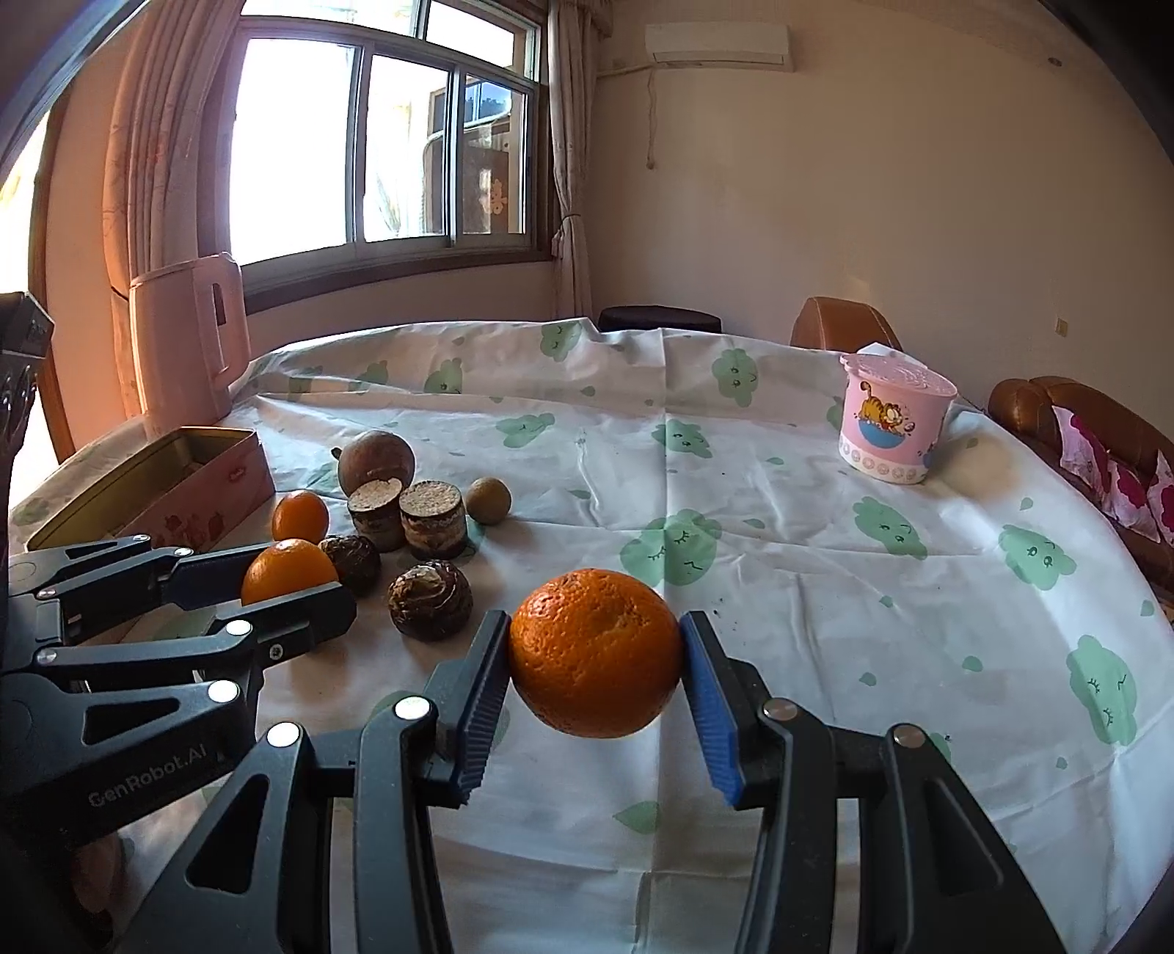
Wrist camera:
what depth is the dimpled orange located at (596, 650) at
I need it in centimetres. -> 9.7
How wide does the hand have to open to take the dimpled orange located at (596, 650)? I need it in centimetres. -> 4.2
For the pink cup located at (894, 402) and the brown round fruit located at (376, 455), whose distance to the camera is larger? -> pink cup
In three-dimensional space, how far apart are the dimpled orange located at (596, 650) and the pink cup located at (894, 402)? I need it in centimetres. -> 30.0
